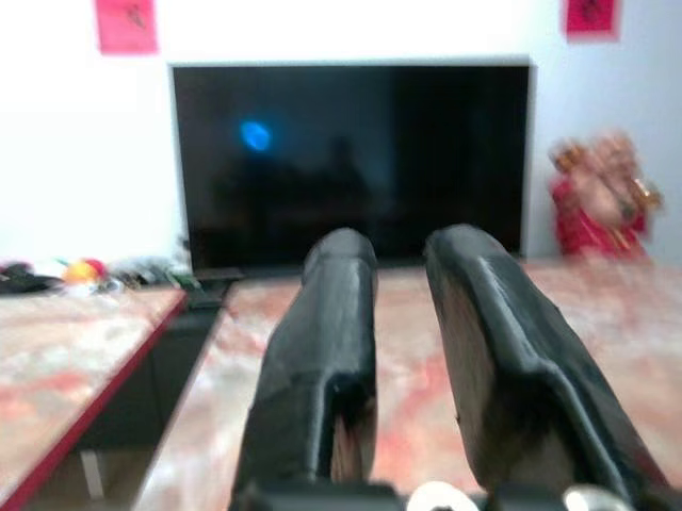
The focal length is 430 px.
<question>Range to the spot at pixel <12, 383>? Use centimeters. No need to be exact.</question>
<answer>57 centimeters</answer>
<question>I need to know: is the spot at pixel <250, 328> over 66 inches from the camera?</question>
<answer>no</answer>
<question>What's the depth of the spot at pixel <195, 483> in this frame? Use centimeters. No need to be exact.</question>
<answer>36 centimeters</answer>
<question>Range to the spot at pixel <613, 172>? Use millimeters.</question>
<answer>1122 millimeters</answer>
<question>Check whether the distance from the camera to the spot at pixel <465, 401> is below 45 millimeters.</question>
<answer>no</answer>
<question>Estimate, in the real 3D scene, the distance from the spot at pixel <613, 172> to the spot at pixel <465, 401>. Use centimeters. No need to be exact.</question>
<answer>128 centimeters</answer>
